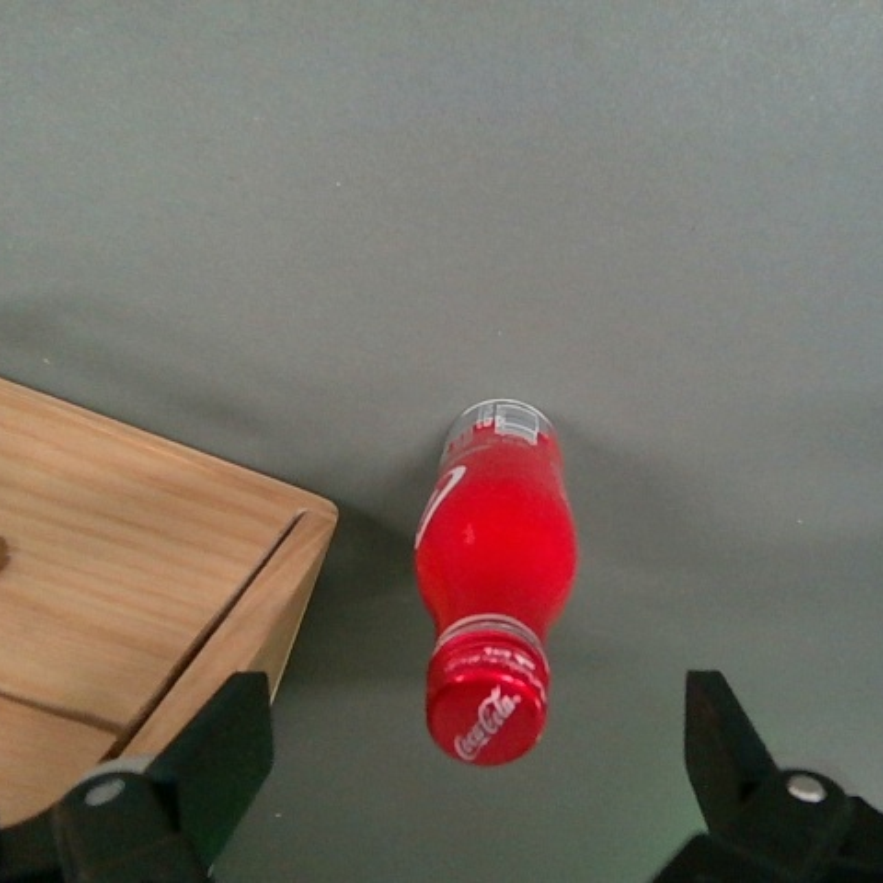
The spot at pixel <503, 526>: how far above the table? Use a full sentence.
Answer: Relative to the table, the height of the spot at pixel <503, 526> is 4.8 inches.
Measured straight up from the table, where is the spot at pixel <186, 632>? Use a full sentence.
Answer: Relative to the table, the height of the spot at pixel <186, 632> is 5.0 inches.
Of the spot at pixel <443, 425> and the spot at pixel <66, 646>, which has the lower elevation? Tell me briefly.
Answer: The one that's lower is the spot at pixel <443, 425>.
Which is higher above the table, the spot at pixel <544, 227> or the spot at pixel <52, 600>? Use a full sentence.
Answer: Of the spot at pixel <544, 227> and the spot at pixel <52, 600>, the spot at pixel <52, 600> is higher.
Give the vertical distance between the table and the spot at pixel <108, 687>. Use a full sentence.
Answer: Measured up from the table, the spot at pixel <108, 687> is at 6.2 inches.
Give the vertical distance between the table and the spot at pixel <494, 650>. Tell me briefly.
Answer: The spot at pixel <494, 650> is 6.8 inches above the table.
